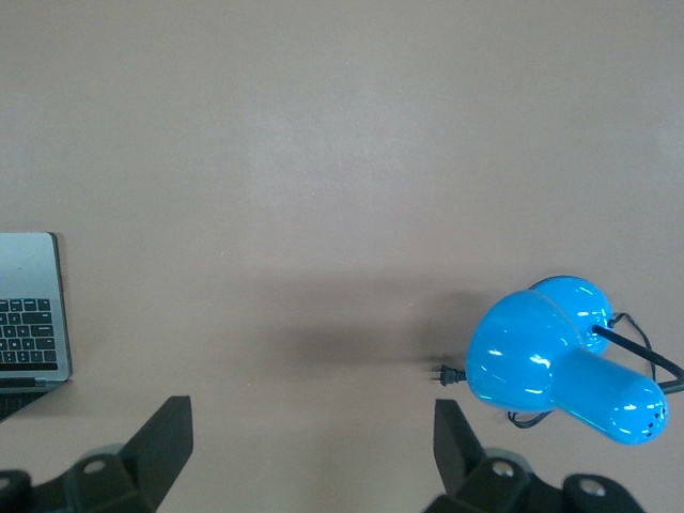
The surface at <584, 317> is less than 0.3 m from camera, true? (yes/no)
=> no
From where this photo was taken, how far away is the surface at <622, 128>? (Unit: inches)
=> 21.6 in or so.
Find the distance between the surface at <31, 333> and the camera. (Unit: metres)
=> Approximately 0.571 m.
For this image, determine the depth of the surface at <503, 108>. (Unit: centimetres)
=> I'd say 54.5 cm.
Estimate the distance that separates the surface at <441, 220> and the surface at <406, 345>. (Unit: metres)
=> My estimate is 0.183 m.
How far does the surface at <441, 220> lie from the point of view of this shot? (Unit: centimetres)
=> Somewhere near 56.5 cm.
